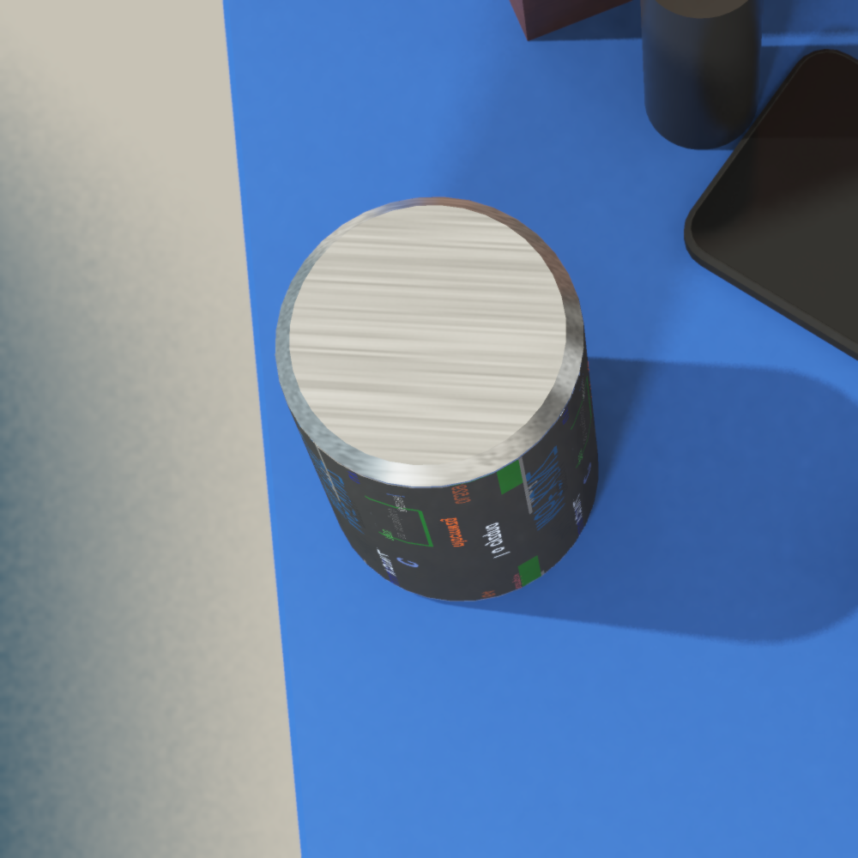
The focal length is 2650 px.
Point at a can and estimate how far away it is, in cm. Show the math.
Location: (444, 395)
Opposite edges: (309, 453), (585, 343)
Size in the image = √((585 − 309)² + (453 − 343)²) = 297 px
Actual size ≈ 7.2 cm
Distance = focal length × actual size / size in the image = 2650 × 7.2 / 297 = 64.2 cm
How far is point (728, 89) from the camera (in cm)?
72.3
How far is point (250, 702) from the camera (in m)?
1.338
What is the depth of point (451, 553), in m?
0.671
